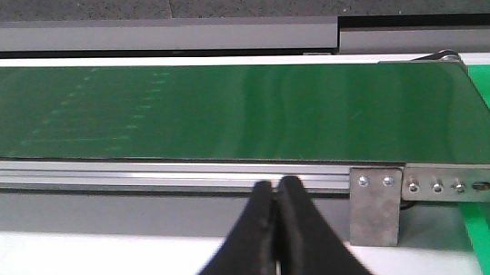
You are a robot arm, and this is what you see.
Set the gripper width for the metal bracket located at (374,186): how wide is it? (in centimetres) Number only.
3.3
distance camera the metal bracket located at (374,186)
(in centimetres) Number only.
29.8
